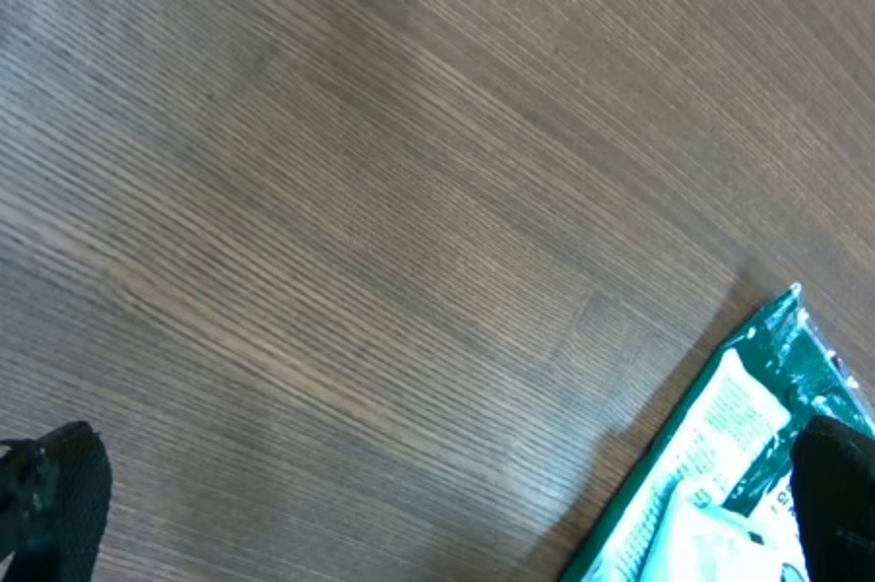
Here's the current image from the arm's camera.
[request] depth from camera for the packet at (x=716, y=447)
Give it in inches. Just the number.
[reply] 11.7
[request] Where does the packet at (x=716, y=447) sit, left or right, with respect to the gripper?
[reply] right
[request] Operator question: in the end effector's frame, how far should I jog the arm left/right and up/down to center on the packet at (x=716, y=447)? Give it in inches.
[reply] right: 4.7, then down: 5.9
